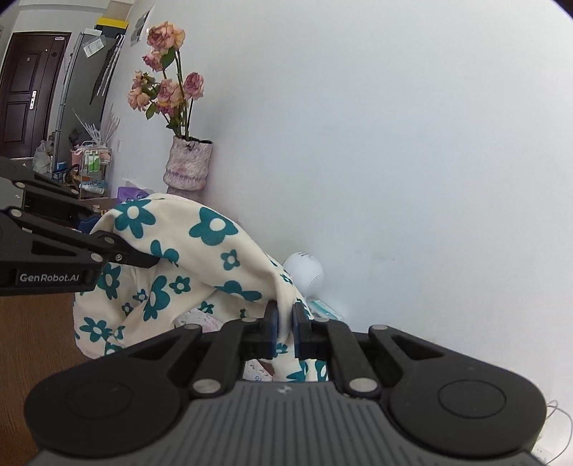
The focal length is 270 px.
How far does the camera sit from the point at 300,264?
51.3cm

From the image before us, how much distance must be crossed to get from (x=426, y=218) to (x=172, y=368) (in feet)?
1.493

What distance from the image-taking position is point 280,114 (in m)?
0.586

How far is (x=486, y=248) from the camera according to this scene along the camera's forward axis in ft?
1.156

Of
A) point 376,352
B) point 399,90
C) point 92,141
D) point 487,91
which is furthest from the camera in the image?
point 92,141

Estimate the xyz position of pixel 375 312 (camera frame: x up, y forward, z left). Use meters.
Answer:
(-0.125, 0.469, -0.164)

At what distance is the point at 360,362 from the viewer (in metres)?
0.068

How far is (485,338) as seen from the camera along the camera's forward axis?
341 millimetres

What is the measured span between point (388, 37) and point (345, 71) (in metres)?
0.130

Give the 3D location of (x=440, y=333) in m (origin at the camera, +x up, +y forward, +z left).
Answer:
(-0.154, 0.393, -0.266)

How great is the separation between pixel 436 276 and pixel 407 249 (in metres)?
0.072

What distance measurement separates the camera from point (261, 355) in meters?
0.096

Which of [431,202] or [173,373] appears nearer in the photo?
[173,373]

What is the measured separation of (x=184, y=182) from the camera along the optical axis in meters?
0.731

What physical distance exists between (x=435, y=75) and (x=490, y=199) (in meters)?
0.248

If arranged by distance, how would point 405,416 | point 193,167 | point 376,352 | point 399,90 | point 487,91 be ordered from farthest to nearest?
1. point 193,167
2. point 399,90
3. point 487,91
4. point 376,352
5. point 405,416

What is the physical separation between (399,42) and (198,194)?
68.1 cm

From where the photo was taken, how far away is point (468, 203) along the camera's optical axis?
0.372 metres

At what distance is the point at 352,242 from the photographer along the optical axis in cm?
50.3

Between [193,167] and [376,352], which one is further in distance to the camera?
[193,167]

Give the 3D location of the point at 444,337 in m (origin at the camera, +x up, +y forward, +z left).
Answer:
(-0.160, 0.387, -0.274)

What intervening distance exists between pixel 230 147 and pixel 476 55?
646 millimetres

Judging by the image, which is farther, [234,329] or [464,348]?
[464,348]
